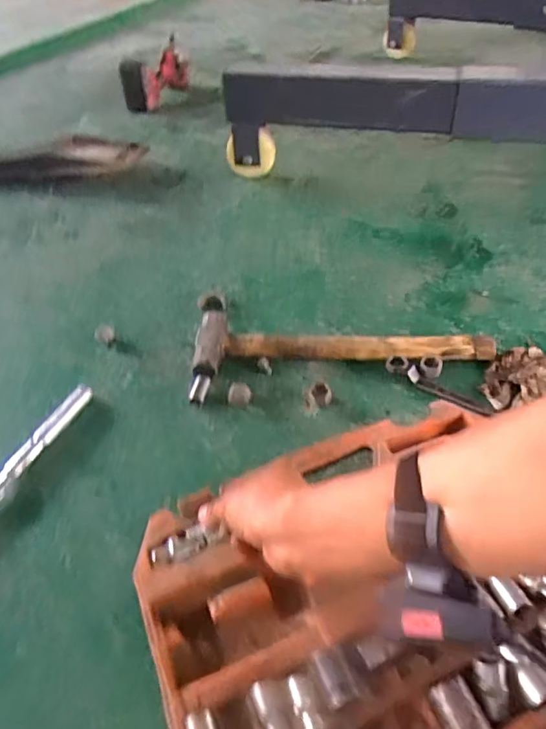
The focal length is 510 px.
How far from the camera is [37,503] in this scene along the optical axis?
0.56 m

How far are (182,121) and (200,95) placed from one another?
7.60 inches

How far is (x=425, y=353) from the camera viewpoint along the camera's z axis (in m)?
0.67

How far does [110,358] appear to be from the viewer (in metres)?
0.72

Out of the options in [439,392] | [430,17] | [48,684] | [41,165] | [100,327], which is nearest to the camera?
[48,684]

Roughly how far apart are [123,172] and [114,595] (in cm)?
80.1

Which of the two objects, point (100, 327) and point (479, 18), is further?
point (479, 18)

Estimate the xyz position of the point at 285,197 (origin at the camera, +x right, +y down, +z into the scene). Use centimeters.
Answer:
(2.5, -33.0, 100.6)

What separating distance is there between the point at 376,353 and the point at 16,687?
0.52 m

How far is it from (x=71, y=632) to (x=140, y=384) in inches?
12.30

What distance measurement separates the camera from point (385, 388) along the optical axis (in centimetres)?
65.0

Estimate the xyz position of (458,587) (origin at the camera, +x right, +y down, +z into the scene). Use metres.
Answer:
(0.110, 0.132, 0.302)

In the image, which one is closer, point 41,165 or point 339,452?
point 339,452

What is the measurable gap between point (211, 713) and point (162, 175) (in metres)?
1.01

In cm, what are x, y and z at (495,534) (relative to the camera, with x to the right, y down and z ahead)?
(12.2, 9.3, 27.8)

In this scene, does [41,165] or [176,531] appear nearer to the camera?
[176,531]

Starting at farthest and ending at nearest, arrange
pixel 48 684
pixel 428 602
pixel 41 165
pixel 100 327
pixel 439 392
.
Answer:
pixel 41 165 > pixel 100 327 > pixel 439 392 > pixel 48 684 > pixel 428 602

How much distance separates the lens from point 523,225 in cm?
88.5

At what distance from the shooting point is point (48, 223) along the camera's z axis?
0.95m

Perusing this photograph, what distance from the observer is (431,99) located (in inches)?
32.80

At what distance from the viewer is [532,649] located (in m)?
0.40

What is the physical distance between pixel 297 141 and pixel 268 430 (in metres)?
0.80

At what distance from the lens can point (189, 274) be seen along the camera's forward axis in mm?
855
